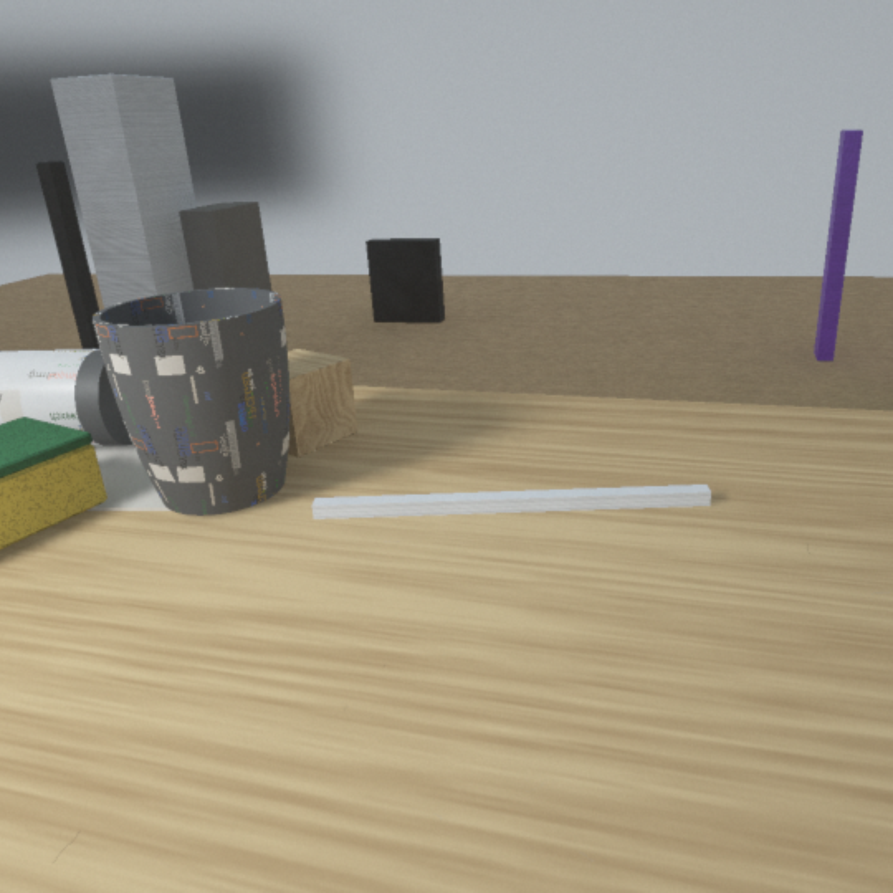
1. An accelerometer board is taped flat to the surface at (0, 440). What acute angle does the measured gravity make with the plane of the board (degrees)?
roughly 90°
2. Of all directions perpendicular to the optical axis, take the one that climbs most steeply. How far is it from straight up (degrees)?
roughly 22°
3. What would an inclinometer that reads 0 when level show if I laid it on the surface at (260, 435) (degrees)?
roughly 81°
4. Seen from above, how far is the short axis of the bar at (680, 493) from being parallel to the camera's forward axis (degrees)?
roughly 3°
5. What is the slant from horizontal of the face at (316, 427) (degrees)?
roughly 90°
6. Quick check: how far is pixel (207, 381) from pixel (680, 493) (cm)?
roughly 23.7cm
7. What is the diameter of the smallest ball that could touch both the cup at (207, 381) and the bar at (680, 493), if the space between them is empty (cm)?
roughly 2.9cm
